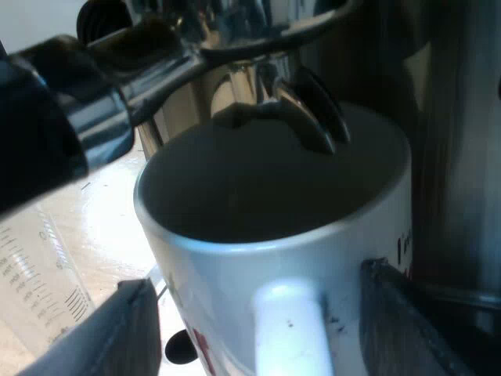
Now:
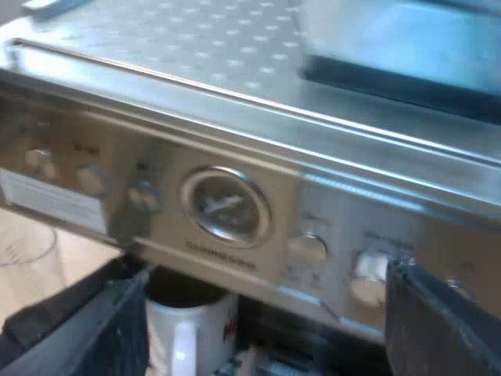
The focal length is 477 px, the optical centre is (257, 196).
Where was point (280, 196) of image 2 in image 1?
out of view
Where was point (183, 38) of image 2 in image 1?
out of view
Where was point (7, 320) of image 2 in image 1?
out of view
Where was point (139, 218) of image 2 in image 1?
out of view
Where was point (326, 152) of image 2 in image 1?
out of view
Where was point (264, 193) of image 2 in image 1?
out of view
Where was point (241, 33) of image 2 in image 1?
out of view
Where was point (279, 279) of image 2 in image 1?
out of view
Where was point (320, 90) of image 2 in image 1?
out of view
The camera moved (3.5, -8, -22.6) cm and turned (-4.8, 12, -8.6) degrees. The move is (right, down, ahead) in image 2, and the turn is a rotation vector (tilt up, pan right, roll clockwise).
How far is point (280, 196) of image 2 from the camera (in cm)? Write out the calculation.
Same point in image 1: out of view, so can't triangulate
Depth ≈ 21.2 cm
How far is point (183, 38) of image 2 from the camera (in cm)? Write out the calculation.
Same point in image 1: out of view, so can't triangulate
Depth ≈ 27.5 cm
